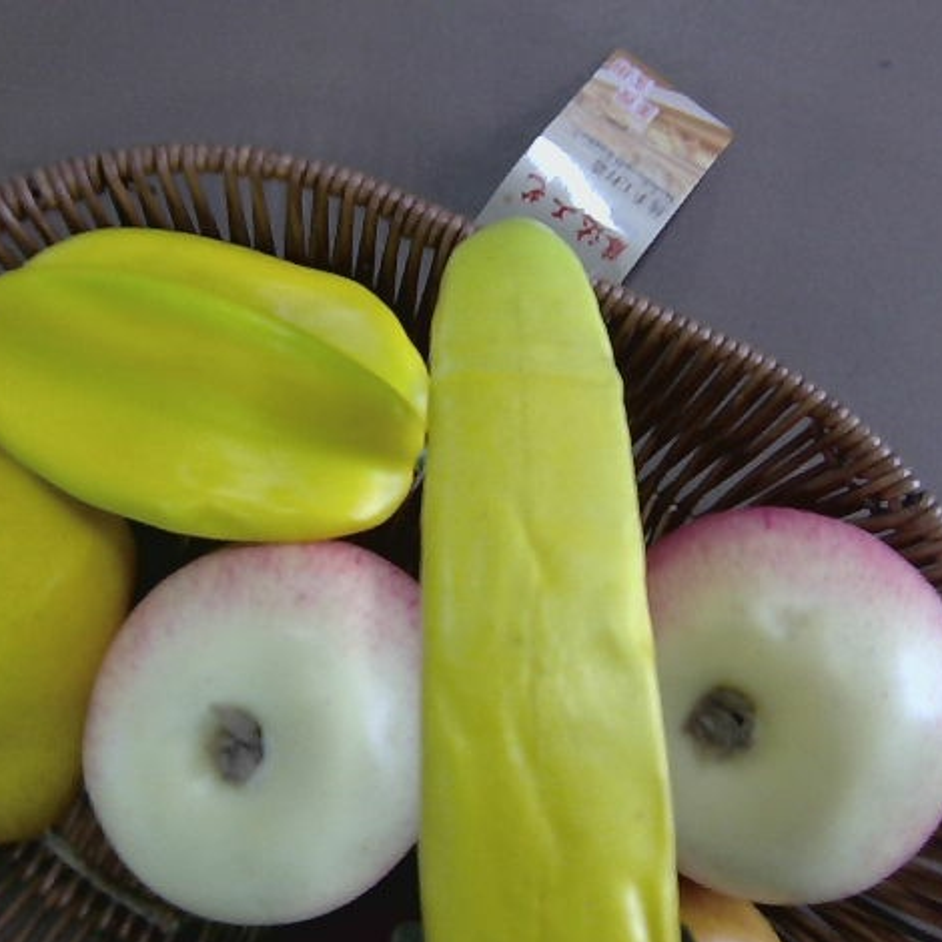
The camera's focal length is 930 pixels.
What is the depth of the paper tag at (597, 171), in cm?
26.0
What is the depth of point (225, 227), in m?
0.230
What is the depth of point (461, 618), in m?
0.092
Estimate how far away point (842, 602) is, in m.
0.179
